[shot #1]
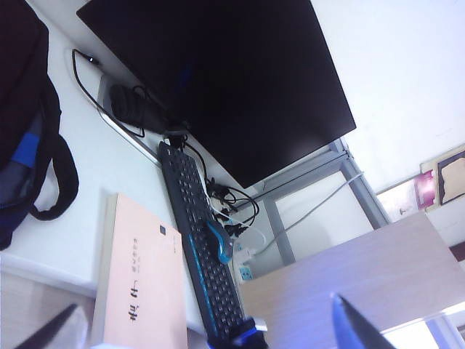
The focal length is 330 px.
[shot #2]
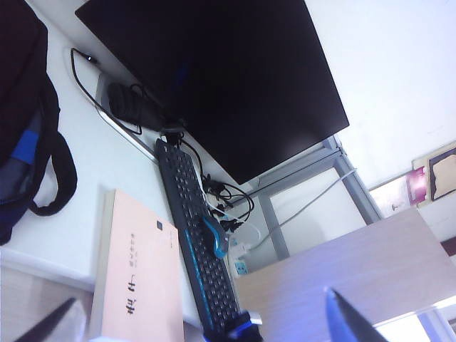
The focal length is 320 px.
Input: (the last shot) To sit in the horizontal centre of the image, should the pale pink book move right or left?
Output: right
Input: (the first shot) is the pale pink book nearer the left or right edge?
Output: left
